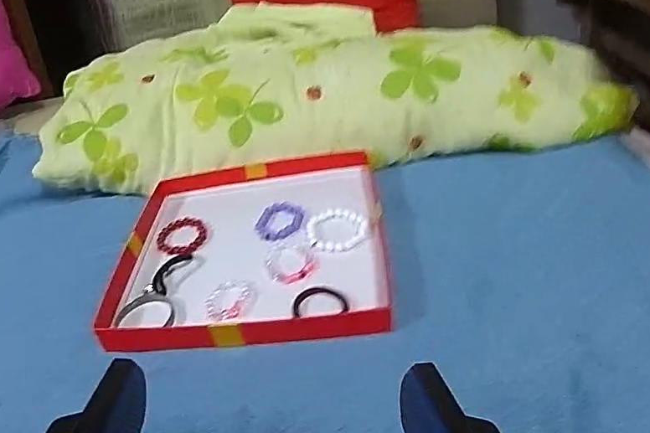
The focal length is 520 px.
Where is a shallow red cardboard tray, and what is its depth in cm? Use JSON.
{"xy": [243, 337], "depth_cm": 42.4}
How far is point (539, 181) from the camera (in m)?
0.545
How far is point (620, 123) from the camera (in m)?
0.594
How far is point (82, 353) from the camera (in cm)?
45.7
